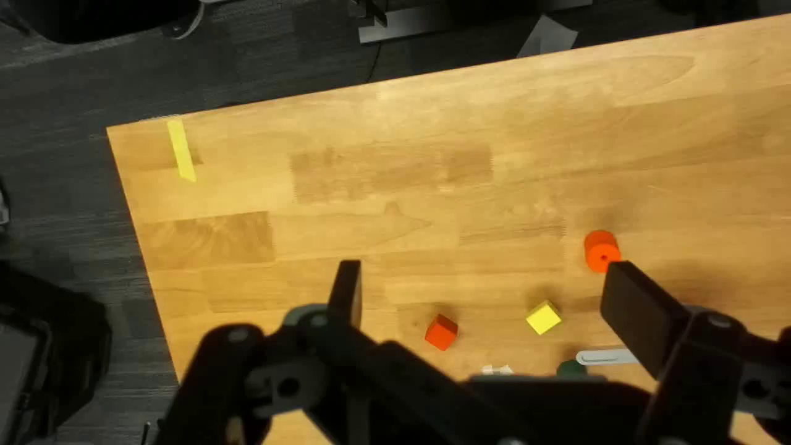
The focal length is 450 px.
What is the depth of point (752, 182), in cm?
51.4
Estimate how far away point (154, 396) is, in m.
1.774
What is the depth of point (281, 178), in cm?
63.1
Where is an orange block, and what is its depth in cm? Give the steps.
Location: (442, 332)
Edge pixels: (433, 345), (450, 320)
Apparent span = sqrt((450 - 433)^2 + (345 - 320)^2) = 30 px
Actual span: about 4.1 cm
Distance from the camera = focal length * actual span / apparent span = 450 * 4.1 / 30 = 61.5 cm
